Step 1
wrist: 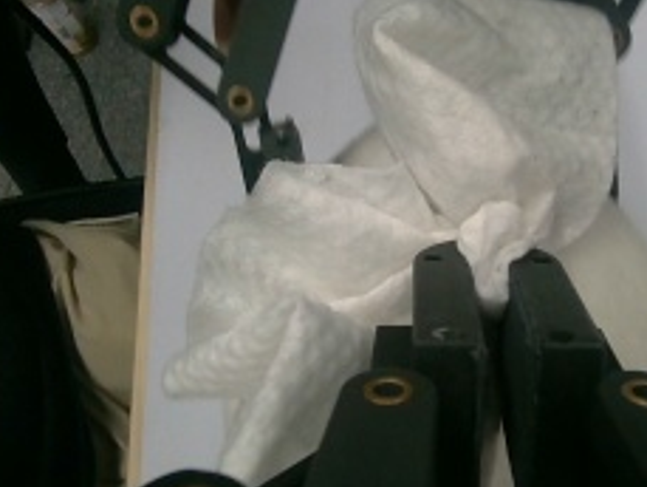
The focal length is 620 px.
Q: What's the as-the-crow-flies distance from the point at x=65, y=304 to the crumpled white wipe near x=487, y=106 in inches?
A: 13.3 inches.
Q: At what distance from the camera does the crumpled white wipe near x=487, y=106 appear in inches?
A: 4.2 inches.
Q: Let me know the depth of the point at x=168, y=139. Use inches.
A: 12.5 inches.
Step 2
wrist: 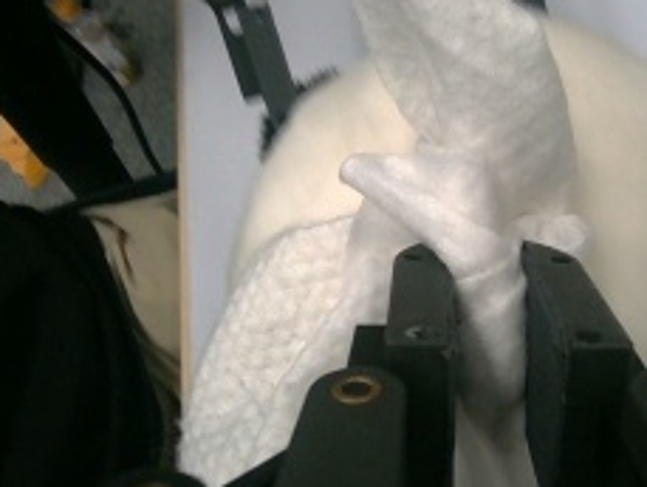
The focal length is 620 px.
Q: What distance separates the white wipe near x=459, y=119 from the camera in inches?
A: 4.1 inches.
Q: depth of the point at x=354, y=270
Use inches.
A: 4.3 inches.
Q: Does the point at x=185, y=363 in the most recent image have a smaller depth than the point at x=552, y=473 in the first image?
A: Nope.
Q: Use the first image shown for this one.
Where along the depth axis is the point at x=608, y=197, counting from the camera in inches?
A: 5.2 inches.
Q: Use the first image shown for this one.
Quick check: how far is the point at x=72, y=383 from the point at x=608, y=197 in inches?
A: 12.7 inches.
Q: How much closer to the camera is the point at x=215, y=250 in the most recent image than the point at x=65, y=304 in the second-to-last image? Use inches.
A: 3.9 inches.
